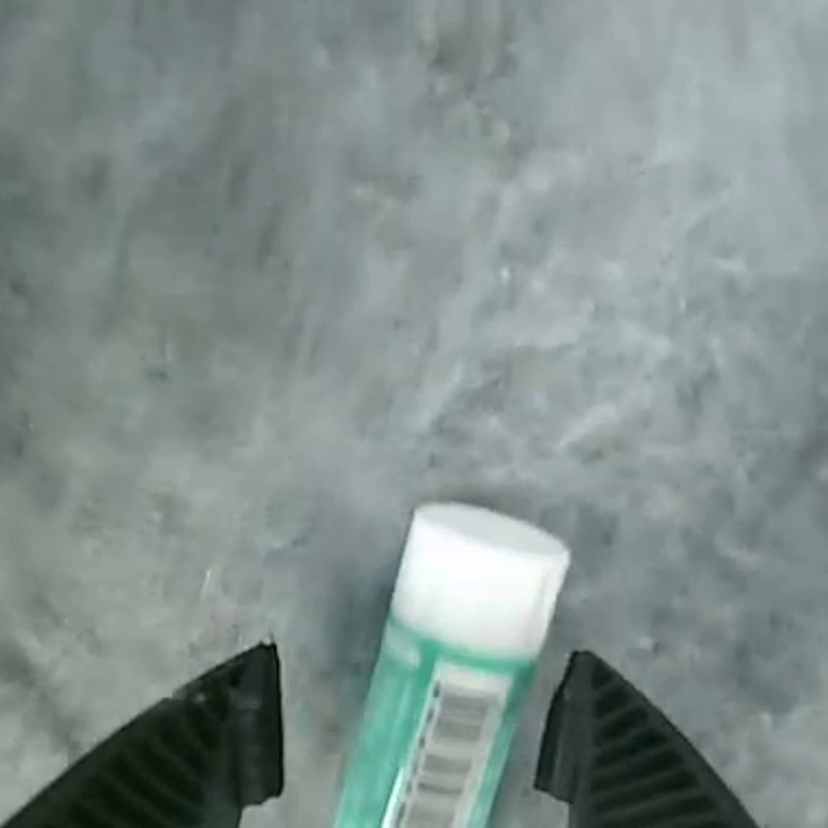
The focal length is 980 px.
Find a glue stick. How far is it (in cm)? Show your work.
Location: (480, 578)
Opposite edges: (350, 768), (488, 807)
Size in the image = √((488 - 350)² + (807 - 768)²) = 143 px
Real size ≈ 1.9 cm
Depth = focal length · real size / size in the image = 980 · 1.9 / 143 = 13.0 cm
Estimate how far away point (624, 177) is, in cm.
11.9
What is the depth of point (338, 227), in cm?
12.0
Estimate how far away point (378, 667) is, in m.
0.130
